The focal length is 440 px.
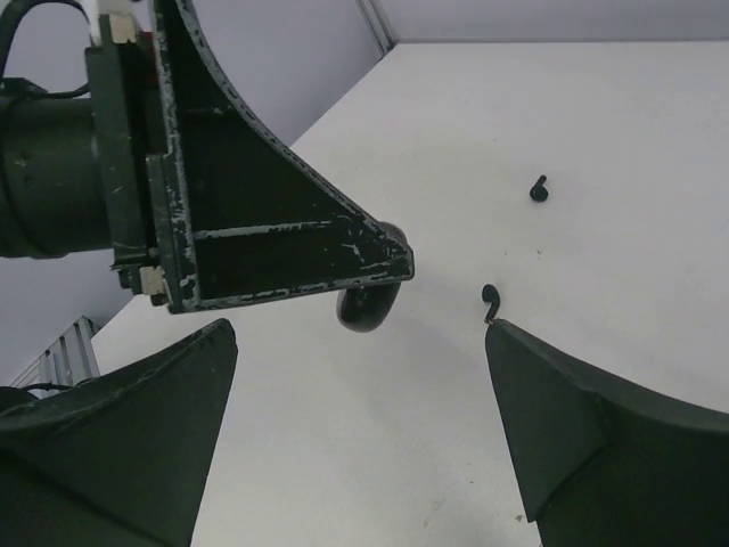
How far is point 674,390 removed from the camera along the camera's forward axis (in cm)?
27.0

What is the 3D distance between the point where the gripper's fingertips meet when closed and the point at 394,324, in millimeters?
257

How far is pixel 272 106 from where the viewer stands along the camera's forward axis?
0.770 m

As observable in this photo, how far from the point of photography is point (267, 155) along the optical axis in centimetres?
14.9

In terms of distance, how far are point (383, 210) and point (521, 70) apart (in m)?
0.259

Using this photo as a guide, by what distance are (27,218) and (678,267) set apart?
377 mm

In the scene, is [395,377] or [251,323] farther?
[251,323]

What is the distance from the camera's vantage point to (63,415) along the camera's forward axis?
2.74 inches

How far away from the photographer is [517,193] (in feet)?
1.411

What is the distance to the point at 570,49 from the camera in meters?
0.535

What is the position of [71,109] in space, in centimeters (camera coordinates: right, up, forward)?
(-10.2, 5.7, 15.1)

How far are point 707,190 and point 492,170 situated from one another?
189 millimetres

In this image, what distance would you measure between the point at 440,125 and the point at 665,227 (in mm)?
305

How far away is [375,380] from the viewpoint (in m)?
0.377

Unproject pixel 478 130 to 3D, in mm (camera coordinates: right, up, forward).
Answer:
(133, 172, 519)

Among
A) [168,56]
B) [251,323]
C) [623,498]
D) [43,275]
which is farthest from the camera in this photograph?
[43,275]

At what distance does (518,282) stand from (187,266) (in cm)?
29.6

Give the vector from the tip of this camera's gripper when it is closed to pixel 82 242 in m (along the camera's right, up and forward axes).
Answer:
(-0.102, 0.030, 0.011)

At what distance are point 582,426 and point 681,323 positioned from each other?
0.266 m

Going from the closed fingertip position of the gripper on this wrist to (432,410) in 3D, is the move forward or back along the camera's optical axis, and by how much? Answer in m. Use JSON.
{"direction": "forward", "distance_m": 0.187}

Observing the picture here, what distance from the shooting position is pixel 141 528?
86 mm

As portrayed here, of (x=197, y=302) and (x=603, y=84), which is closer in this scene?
(x=197, y=302)

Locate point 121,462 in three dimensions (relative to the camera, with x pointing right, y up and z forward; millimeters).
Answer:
(-44, -33, 78)

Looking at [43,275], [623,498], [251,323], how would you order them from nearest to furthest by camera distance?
[623,498] → [251,323] → [43,275]

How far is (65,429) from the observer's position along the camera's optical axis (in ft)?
0.209

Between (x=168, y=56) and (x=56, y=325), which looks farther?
(x=56, y=325)

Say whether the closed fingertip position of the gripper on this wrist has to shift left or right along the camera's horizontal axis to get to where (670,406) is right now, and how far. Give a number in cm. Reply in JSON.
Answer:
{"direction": "right", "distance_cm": 5.6}
